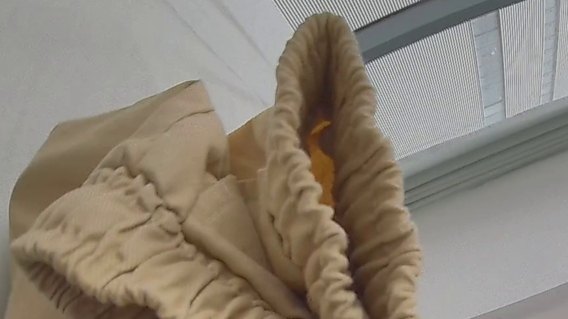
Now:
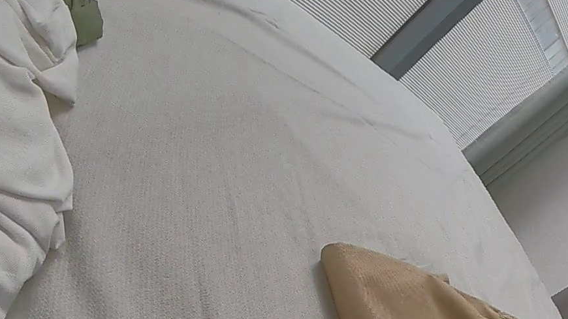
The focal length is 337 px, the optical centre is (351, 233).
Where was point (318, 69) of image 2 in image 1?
[233, 32]
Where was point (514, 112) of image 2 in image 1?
[436, 150]
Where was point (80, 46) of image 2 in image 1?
out of view
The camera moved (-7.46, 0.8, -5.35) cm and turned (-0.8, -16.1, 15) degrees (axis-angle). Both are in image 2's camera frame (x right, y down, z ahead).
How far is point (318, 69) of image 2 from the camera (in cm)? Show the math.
Match in image 1: (233, 32)
Lens distortion: too large to triangulate
Estimated depth: about 59.9 cm
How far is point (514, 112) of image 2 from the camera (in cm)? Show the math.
Match in image 1: (436, 150)
Lens distortion: too large to triangulate
Estimated depth: about 159.0 cm
